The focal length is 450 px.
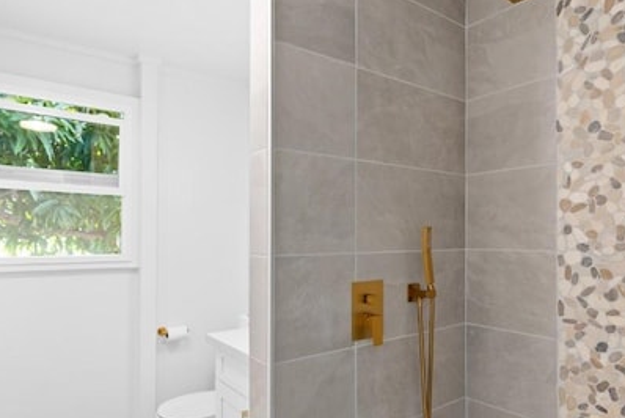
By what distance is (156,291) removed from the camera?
276 centimetres

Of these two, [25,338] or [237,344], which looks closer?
[237,344]

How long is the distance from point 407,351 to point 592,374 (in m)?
0.56

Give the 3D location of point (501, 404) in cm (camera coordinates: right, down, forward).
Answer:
(69, 71, 156)

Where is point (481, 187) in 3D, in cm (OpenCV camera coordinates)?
(63, -7, 169)

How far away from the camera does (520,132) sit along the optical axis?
1591mm

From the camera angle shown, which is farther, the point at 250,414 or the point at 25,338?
the point at 25,338

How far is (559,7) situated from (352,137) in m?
0.81

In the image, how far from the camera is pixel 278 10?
4.23 feet

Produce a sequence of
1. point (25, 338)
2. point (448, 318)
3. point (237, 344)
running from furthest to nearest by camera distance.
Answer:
point (25, 338)
point (237, 344)
point (448, 318)

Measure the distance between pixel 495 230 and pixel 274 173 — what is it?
89 centimetres

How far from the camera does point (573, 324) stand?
1.38 m

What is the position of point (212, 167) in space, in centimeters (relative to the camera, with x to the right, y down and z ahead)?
(-66, -26, 307)

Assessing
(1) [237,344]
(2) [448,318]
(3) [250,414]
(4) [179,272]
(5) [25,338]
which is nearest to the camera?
(3) [250,414]

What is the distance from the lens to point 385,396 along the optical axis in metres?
1.42

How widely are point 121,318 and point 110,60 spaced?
5.03 feet

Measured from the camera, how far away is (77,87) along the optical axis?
267 cm

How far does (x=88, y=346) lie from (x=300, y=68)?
2135 mm

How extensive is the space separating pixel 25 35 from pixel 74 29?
0.97 feet

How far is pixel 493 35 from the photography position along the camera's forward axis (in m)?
1.71

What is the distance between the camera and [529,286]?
1.51 metres

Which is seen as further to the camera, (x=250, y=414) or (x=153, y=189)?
(x=153, y=189)

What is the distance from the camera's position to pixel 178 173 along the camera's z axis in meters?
2.93
